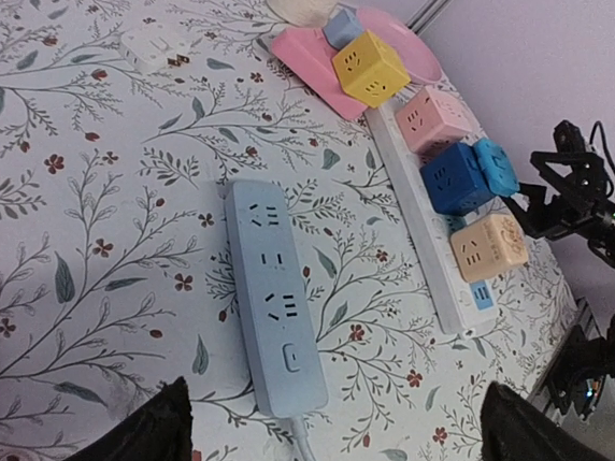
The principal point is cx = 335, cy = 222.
### Relative to the camera, where is the light blue plug? Axes are x right, y down, z forward; units are centimetres.
(17.6, -6.5, 37.1)

